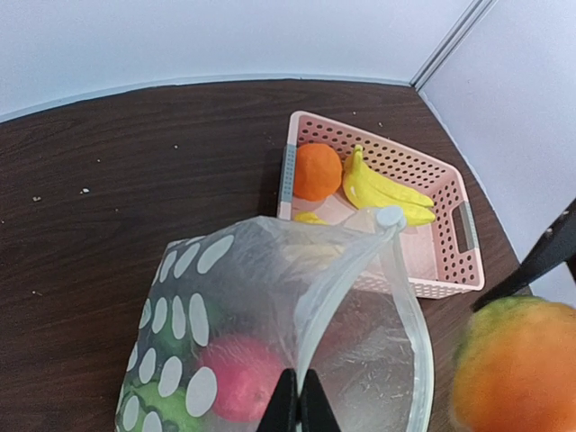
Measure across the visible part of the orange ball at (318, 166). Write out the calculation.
Real size ≈ 7.3 cm
Opposite edges: (318, 143), (318, 200)
Apparent size = 200 - 143 = 57 px
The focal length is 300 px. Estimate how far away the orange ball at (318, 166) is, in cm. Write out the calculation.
Distance from the camera = focal length × real size / apparent size = 300 × 7.3 / 57 = 38.4 cm
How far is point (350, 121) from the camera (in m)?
0.54
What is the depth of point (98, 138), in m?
0.35
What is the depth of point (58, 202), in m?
0.30
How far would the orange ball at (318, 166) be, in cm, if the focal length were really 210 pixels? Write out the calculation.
Distance from the camera = focal length × real size / apparent size = 210 × 7.3 / 57 = 26.9 cm
